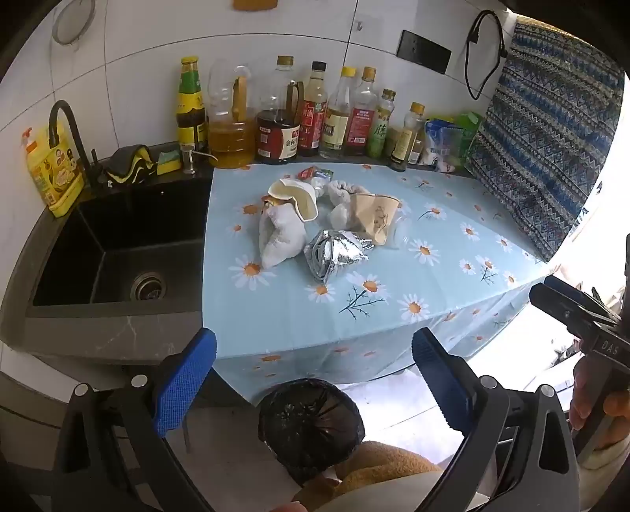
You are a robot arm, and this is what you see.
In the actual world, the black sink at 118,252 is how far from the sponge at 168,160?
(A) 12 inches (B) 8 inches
(A) 12 inches
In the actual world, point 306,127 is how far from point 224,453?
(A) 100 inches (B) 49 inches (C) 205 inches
(B) 49 inches
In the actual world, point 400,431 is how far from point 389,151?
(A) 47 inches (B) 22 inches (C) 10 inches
(A) 47 inches
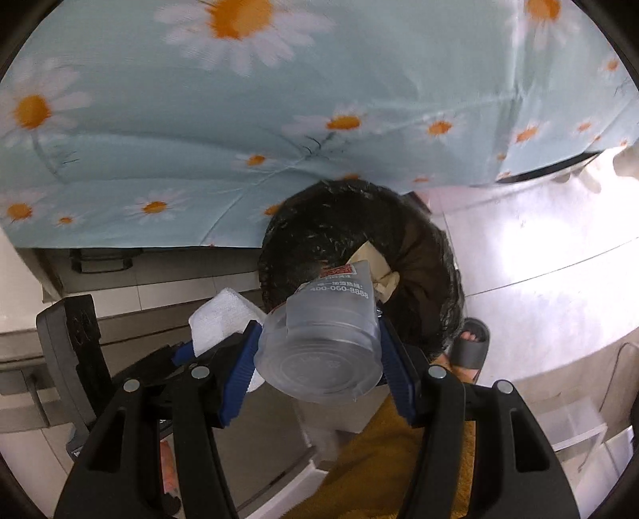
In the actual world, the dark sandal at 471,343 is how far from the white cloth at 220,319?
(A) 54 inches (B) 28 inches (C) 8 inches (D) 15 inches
(B) 28 inches
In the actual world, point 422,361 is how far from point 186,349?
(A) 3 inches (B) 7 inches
(B) 7 inches
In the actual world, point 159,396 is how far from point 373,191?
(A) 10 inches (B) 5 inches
(A) 10 inches
